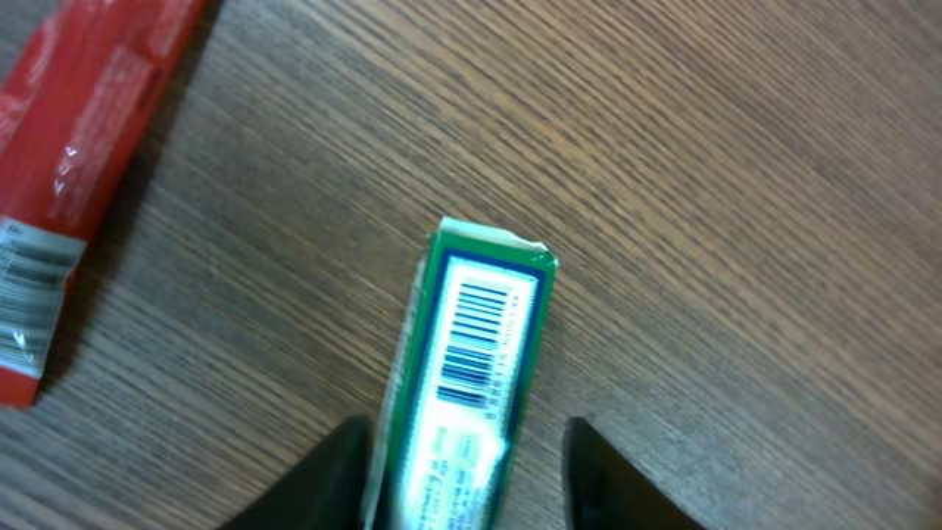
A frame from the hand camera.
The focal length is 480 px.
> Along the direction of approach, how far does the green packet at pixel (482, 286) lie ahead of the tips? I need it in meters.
0.005 meters from the fingertips.
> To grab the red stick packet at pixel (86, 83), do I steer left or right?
The answer is left.
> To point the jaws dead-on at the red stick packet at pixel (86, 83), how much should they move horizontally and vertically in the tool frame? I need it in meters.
Move 0.083 meters to the left and 0.064 meters up.
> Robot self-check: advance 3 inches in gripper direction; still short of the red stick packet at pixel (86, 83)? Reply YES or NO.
NO
